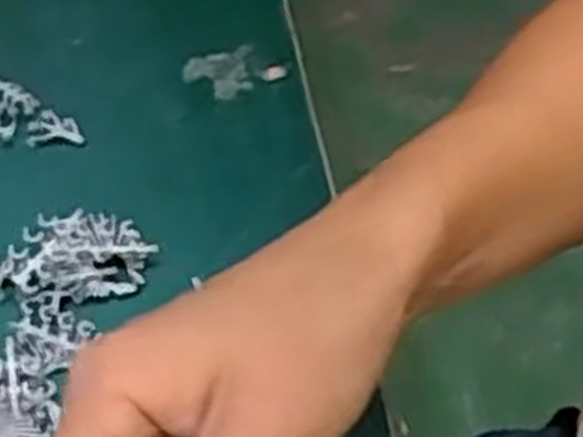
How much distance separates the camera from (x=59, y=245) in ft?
1.41

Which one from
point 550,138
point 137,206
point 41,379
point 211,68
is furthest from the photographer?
point 211,68

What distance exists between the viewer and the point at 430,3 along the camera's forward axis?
170.5 centimetres

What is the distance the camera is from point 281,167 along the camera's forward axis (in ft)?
1.54

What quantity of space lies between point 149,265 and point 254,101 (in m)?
0.10

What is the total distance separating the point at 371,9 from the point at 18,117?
1.19 metres

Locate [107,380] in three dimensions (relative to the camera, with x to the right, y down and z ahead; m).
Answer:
(-0.042, 0.037, 0.248)

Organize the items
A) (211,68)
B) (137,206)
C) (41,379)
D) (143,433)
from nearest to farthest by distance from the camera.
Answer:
(143,433) → (41,379) → (137,206) → (211,68)

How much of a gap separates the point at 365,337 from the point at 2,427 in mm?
173

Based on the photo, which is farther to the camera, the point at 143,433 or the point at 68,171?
the point at 68,171

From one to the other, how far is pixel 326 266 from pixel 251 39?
0.900 feet

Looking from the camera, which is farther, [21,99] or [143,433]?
[21,99]

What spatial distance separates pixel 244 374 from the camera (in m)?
0.24

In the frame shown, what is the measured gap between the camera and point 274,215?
0.46m

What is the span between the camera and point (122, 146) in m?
0.48

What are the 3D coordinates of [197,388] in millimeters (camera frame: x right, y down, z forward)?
(-21, 38, 246)

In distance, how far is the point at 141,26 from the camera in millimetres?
526

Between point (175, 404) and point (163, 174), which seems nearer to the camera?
point (175, 404)

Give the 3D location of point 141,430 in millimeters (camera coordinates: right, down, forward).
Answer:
(-34, 47, 245)

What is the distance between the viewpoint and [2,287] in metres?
0.43

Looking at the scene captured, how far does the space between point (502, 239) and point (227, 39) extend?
0.755 feet

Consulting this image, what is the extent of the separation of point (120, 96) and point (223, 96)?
4.8cm

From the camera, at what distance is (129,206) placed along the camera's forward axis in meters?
0.45
